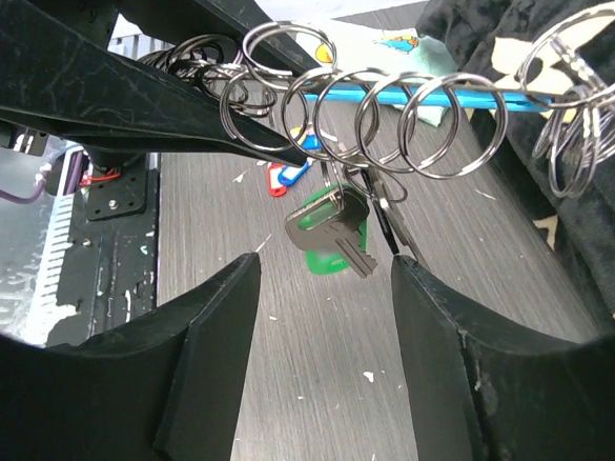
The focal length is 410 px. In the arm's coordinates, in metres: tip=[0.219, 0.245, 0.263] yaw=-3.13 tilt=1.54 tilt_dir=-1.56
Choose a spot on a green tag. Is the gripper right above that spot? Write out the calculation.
Green tag: at (323, 263)
Where the gripper would land: (324, 262)
Error right in the picture ~ 0.000 m
Error up in the picture ~ -0.006 m
Picture right, in the arm's axes = (cos(yaw), sin(yaw)) = (cos(-3.13), sin(-3.13)) = (-1.000, -0.012)
Picture up, in the arm's axes = (-sin(yaw), cos(yaw)) = (0.012, -1.000)
Move = error right * picture right + error up * picture up = 0.000 * (-1.000, -0.012) + (-0.006) * (0.012, -1.000) = (0.000, 0.006) m
Goal = tip + move = (0.219, 0.245) + (0.000, 0.006) = (0.219, 0.251) m
Length of the move = sqrt(0.000**2 + 0.006**2) = 0.006 m
Lined up (within 0.02 m)? 0.006 < 0.02, so yes
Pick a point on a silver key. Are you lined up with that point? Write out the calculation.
Silver key: at (337, 235)
Where the gripper would land: (324, 262)
Error right in the picture ~ 0.005 m
Error up in the picture ~ -0.005 m (as if seen from straight overhead; perspective puts the point's pixel above the landing spot)
Picture right, in the arm's axes = (cos(yaw), sin(yaw)) = (cos(-3.13), sin(-3.13)) = (-1.000, -0.012)
Picture up, in the arm's axes = (-sin(yaw), cos(yaw)) = (0.012, -1.000)
Move = error right * picture right + error up * picture up = 0.005 * (-1.000, -0.012) + (-0.005) * (0.012, -1.000) = (-0.005, 0.005) m
Goal = tip + move = (0.219, 0.245) + (-0.005, 0.005) = (0.214, 0.250) m
Length of the move = sqrt((-0.005)**2 + 0.005**2) = 0.007 m
Lined up (within 0.02 m)? 0.007 < 0.02, so yes
